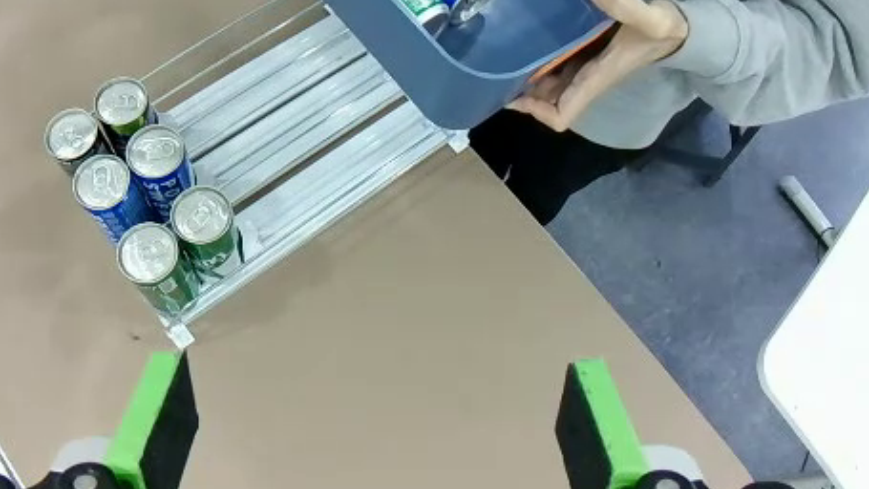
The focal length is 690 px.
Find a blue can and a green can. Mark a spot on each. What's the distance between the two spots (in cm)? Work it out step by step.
Blue can: pixel (105, 191), depth ≈ 55.6 cm
Green can: pixel (203, 216), depth ≈ 55.6 cm
Difference across the image ≈ 8.9 cm
Depth difference = 55.6 − 55.6 = 0.0 cm
Straight-line distance = √(difference across the image² + depth difference²) = √(8.9² + 0.0²) = 8.9 cm
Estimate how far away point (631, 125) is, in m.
0.763
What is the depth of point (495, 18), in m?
0.527
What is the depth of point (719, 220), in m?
1.787
